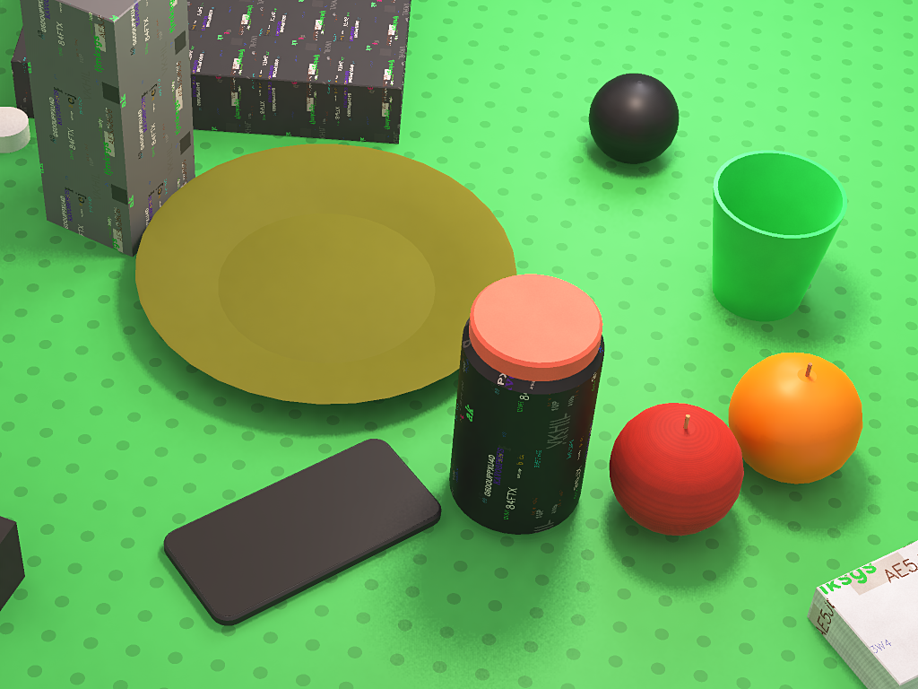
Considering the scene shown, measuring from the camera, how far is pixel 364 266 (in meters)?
1.304

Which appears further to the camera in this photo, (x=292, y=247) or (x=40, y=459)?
(x=292, y=247)

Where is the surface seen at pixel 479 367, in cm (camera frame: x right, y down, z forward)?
(1.1, 1.3, 106.5)

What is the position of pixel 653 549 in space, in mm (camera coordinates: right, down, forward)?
(119, 125, 1149)

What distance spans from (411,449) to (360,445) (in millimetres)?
34

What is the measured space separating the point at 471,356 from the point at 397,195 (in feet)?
0.997

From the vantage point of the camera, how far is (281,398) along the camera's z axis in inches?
46.70

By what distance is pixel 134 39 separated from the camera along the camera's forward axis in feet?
3.911

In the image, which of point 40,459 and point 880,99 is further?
point 880,99

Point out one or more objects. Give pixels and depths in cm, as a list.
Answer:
- phone [300,531]: 113.1 cm
- jar [525,403]: 106.1 cm

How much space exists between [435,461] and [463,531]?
0.058 m

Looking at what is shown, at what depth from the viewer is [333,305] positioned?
50.22 inches

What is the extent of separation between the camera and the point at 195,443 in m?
1.186

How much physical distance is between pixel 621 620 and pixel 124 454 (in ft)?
1.069

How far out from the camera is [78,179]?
4.187 ft

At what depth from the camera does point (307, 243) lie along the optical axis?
4.322 ft

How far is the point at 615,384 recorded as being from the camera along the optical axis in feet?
4.087
